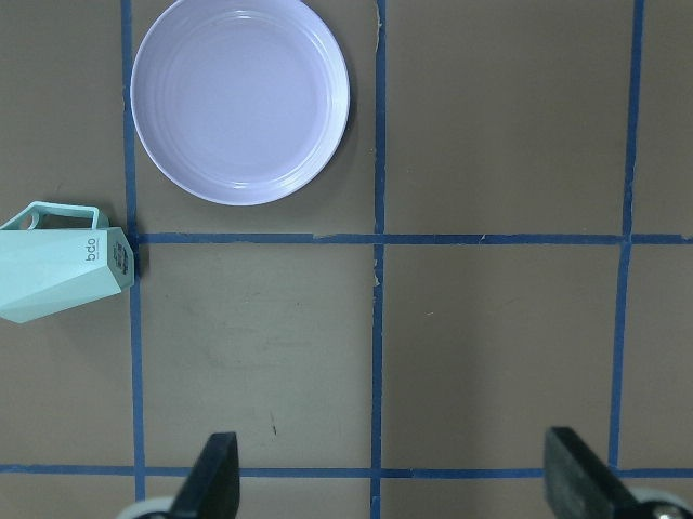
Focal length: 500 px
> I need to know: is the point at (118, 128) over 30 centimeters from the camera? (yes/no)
yes
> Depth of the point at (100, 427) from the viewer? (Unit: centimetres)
approx. 51.5 centimeters
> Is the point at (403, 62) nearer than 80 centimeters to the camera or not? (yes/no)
yes
